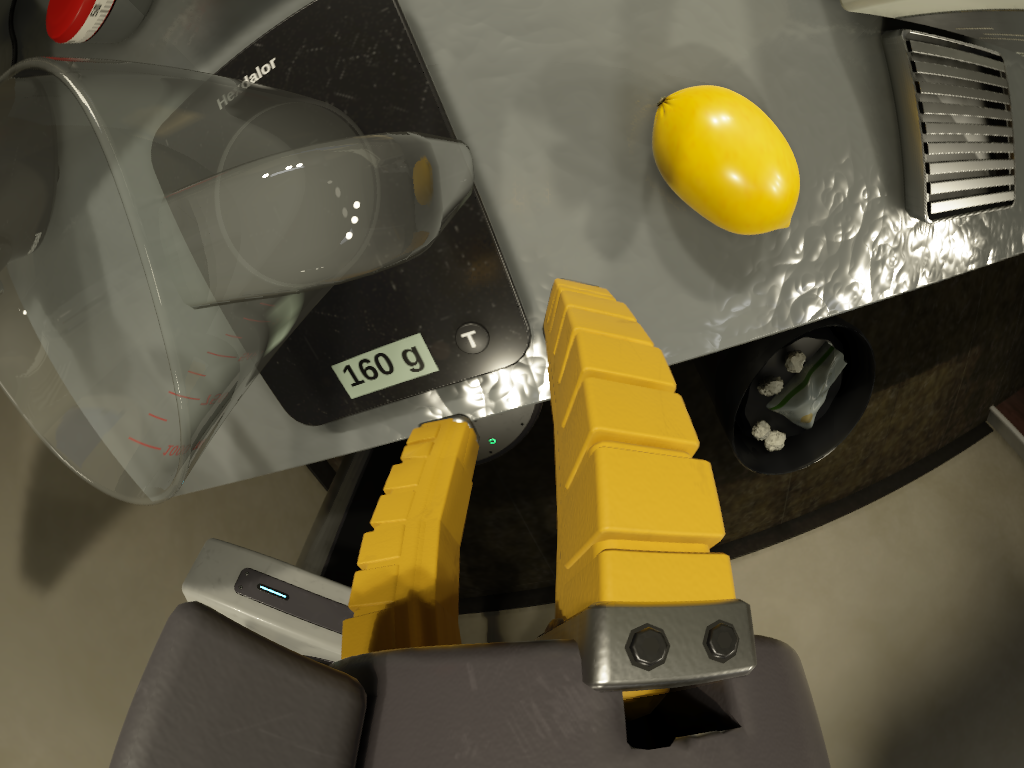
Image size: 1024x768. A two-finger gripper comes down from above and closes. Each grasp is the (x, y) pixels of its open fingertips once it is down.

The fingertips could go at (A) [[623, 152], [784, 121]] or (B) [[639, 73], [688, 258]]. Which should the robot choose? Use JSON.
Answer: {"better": "A", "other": "slips"}

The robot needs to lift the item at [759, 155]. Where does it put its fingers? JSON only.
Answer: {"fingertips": [[686, 65], [742, 248]]}

